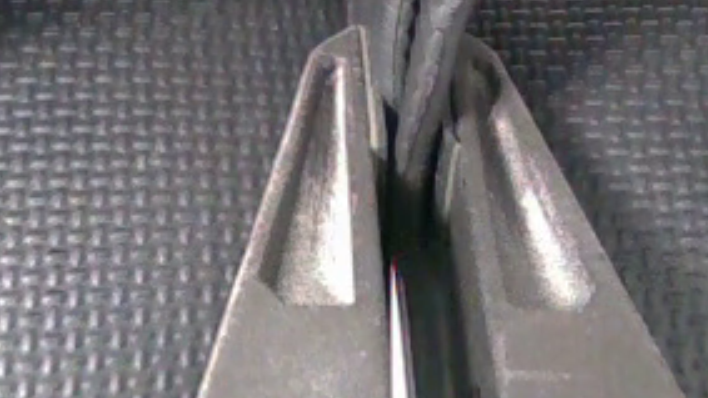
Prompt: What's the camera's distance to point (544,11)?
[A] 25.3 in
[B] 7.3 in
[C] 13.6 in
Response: [B] 7.3 in

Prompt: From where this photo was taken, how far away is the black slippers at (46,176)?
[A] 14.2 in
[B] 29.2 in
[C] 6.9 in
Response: [C] 6.9 in

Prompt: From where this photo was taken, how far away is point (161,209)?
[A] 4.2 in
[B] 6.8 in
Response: [B] 6.8 in

